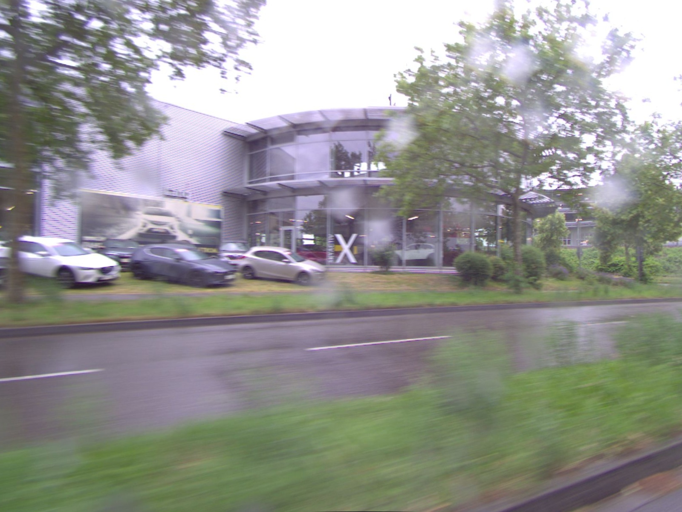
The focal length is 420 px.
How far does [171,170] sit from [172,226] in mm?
3328

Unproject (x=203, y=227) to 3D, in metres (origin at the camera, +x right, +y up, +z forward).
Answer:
(-8.81, 1.78, 27.75)

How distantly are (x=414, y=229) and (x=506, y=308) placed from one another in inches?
1559

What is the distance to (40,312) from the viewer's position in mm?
8501

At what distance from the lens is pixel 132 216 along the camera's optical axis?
2486cm

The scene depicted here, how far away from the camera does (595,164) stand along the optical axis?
16.0m

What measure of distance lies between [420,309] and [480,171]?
9477mm

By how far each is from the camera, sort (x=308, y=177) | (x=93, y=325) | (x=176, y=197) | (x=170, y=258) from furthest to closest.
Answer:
(x=176, y=197)
(x=308, y=177)
(x=170, y=258)
(x=93, y=325)

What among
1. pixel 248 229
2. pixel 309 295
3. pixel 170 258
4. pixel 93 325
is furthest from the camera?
pixel 248 229

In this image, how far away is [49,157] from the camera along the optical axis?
41.5 ft

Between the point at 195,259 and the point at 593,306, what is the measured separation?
1448cm

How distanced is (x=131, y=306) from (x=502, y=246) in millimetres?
19977

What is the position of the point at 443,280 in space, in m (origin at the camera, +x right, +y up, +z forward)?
(5.29, -1.20, 21.20)

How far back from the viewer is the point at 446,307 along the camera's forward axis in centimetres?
1215

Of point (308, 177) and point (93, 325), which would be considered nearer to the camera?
point (93, 325)

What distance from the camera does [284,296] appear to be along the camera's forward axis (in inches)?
467

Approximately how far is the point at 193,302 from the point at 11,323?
3203 millimetres

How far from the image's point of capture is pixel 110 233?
2410 cm

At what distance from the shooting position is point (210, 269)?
16625 mm

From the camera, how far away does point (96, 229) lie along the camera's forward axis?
23665 millimetres

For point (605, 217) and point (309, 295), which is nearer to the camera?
point (309, 295)

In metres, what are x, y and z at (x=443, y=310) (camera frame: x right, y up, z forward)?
(2.89, -1.49, 11.67)

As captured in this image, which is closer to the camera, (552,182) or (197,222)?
(552,182)
